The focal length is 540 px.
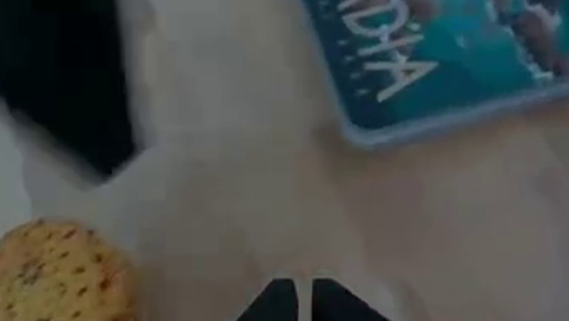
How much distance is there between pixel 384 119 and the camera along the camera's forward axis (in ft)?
0.767

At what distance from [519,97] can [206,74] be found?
142 mm

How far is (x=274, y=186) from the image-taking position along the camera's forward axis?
0.235 meters

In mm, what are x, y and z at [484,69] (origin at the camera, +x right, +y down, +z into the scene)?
(87, -39, 245)

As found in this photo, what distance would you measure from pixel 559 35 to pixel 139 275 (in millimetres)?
211

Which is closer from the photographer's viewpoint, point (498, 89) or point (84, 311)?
point (84, 311)

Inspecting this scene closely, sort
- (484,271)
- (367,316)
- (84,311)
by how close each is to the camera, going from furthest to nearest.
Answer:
(484,271), (84,311), (367,316)

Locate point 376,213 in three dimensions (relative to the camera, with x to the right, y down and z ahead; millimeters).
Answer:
(38, 22, 225)

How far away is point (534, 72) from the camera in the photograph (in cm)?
24.2

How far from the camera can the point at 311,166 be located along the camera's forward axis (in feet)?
0.782

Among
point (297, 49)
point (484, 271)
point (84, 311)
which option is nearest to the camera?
point (84, 311)

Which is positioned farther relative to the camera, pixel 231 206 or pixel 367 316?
pixel 231 206

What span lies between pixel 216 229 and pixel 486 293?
0.110m

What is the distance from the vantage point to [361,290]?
0.691 ft

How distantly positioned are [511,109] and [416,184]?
53 millimetres

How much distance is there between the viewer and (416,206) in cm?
22.5

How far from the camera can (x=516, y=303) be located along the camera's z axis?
0.203 meters

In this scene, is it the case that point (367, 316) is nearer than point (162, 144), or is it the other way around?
point (367, 316)

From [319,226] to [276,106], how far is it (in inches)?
2.48

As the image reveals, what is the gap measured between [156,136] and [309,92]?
0.075 meters

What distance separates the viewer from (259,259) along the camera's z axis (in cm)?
22.0

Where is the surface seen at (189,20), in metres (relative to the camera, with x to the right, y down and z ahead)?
(-0.050, -0.072, 0.284)

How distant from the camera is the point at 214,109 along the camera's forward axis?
25.7 cm
